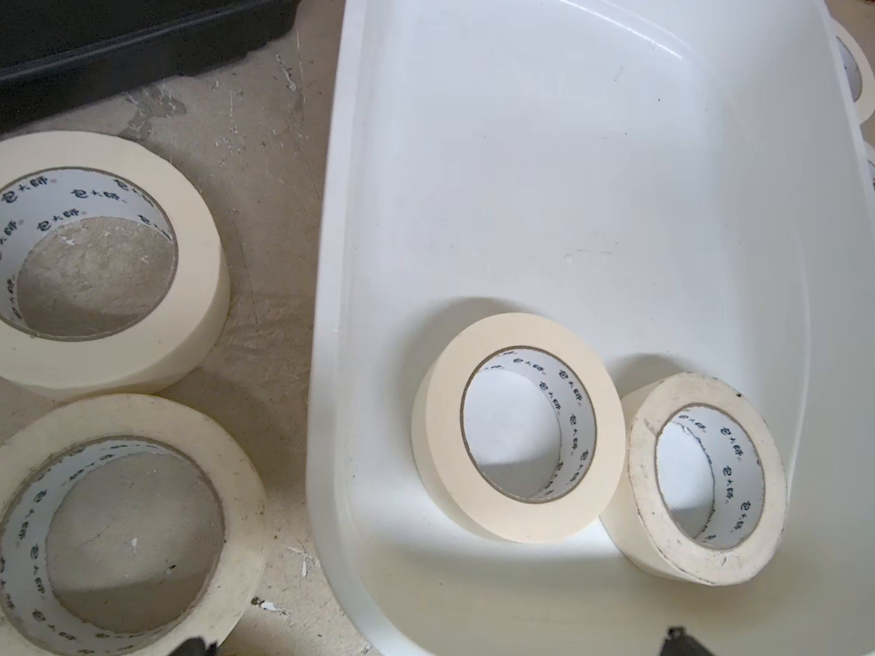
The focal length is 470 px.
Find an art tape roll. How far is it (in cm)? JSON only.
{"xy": [43, 181], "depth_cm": 21.8}
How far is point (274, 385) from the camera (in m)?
0.26
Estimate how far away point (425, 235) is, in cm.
30.1
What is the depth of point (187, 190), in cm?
23.0
